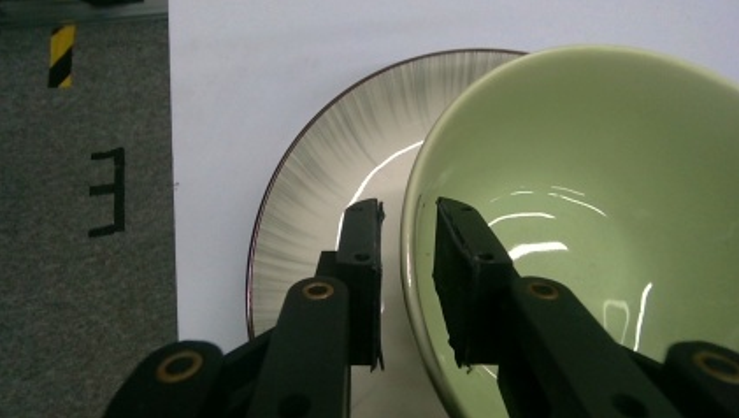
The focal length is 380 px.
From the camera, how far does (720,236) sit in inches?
4.70

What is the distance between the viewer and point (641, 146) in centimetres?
12.4

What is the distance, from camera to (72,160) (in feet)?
2.742

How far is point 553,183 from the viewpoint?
14.2cm

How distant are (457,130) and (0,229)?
3.406 ft

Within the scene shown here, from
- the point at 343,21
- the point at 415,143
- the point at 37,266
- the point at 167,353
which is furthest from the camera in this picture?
the point at 37,266

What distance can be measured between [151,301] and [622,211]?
0.817 m

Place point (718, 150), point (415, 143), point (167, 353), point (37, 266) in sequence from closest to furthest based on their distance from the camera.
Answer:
1. point (167, 353)
2. point (718, 150)
3. point (415, 143)
4. point (37, 266)

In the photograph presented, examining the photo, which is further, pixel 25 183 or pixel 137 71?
pixel 137 71

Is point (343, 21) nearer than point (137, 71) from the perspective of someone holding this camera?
Yes

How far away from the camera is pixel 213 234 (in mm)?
153

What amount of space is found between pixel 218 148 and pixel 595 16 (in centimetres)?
21.3

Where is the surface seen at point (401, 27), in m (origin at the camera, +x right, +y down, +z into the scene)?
(0.016, -0.095, 0.198)

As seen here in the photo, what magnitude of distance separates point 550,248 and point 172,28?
200mm

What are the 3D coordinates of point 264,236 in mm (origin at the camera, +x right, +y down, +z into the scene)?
(-34, 9, 124)

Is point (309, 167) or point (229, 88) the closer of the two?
point (309, 167)

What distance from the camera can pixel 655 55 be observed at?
0.104 metres

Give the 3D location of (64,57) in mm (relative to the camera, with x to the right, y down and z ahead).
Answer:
(-746, -371, 922)

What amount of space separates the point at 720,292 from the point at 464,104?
106mm

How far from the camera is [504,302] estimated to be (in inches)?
2.80

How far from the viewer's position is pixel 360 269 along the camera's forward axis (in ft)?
0.243

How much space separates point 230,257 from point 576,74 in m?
0.135

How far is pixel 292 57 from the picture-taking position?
7.32 inches
